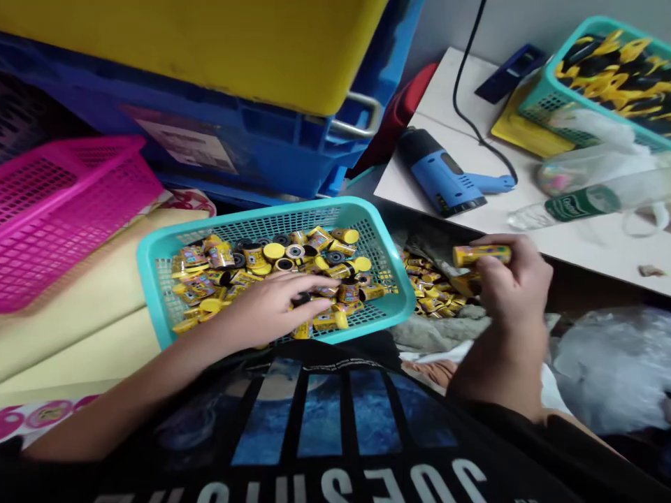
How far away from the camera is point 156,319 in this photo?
0.835 ft

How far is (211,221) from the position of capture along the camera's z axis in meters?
0.30

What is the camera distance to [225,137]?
249 mm

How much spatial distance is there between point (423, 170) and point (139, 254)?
50.3cm

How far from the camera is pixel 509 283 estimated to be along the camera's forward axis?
0.22 metres

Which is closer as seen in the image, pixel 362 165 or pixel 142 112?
pixel 142 112

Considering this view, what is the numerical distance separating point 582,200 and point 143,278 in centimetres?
68.2

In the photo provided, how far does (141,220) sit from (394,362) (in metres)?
0.57

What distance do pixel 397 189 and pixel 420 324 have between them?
0.41m

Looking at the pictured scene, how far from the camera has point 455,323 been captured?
1.929 ft

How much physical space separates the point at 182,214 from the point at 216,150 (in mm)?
182

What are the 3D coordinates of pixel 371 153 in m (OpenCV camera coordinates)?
(0.112, -0.424, 0.747)

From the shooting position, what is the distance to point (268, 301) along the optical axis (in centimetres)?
19.0

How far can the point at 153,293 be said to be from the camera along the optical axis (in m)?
0.26

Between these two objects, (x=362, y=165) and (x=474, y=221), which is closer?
(x=474, y=221)

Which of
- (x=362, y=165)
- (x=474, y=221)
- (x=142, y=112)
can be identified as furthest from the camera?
(x=362, y=165)

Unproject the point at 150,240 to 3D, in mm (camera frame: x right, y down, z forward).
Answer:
(-250, -19, 264)

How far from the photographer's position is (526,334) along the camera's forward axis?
0.24 meters

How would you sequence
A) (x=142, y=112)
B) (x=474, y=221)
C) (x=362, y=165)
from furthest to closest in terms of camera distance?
1. (x=362, y=165)
2. (x=474, y=221)
3. (x=142, y=112)

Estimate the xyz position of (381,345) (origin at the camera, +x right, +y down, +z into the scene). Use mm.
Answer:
(82, 232, 422)

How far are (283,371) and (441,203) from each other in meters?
0.43

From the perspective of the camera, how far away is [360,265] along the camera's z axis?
0.37 m
